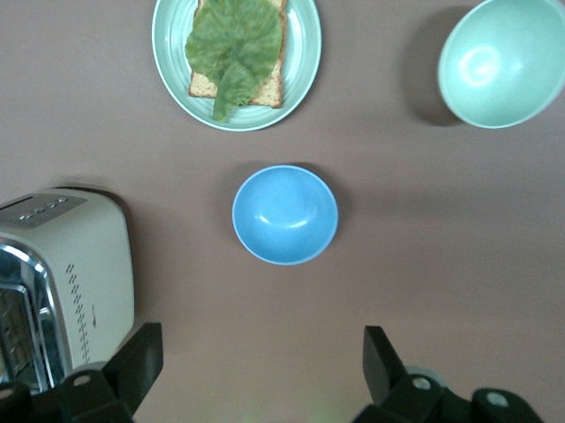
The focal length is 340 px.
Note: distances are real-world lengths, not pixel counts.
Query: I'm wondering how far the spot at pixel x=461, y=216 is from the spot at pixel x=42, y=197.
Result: 561 millimeters
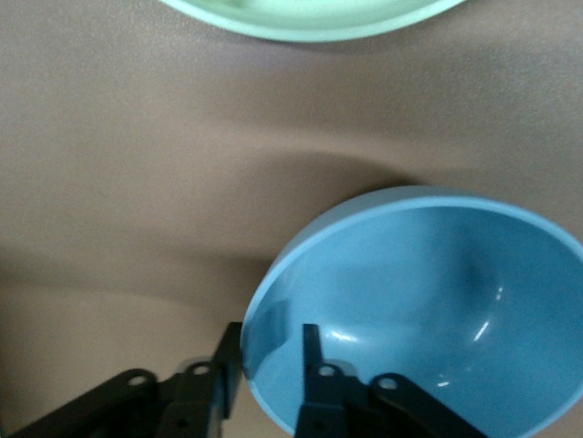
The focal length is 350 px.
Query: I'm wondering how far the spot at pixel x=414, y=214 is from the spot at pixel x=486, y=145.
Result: 42 millimeters
